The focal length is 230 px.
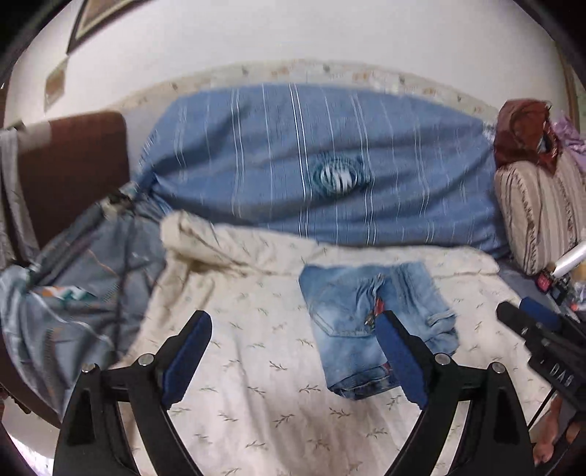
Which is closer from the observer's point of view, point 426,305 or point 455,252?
point 426,305

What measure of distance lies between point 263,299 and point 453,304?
1.188 ft

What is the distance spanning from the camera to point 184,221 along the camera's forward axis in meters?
0.414

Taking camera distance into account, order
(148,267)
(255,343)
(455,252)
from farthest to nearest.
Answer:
(455,252)
(148,267)
(255,343)

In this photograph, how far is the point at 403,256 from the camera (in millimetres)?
472

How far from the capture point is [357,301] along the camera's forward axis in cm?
29.8

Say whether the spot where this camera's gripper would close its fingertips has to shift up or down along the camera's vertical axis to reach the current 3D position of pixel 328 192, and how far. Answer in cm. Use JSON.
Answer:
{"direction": "up", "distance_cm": 16.8}

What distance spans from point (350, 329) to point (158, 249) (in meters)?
0.408

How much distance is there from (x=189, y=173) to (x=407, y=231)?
1.817ft

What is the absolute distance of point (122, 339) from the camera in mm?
249

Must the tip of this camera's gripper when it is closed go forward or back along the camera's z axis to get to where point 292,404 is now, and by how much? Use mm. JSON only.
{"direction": "forward", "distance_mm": 94}

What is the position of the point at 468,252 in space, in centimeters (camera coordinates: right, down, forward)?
(45.5, 0.3, 44.9)

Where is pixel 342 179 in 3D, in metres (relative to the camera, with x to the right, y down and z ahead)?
(0.116, -0.167, 0.490)

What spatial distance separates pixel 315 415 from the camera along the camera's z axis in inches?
8.29

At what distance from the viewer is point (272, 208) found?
0.490 meters

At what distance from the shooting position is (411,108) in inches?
18.64

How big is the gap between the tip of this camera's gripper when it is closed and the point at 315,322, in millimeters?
173

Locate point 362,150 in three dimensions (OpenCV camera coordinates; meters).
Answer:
(0.174, -0.251, 0.500)

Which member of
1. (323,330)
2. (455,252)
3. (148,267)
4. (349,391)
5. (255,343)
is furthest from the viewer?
(455,252)

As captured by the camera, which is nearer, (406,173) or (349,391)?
(349,391)

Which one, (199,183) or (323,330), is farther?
(199,183)

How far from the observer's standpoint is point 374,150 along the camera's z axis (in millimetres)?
498

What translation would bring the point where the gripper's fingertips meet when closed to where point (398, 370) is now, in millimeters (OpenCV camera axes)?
(45, 15, -54)

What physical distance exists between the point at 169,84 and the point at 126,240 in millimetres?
702

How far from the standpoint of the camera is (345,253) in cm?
49.7

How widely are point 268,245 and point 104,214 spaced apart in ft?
1.448

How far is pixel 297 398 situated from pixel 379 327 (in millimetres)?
195
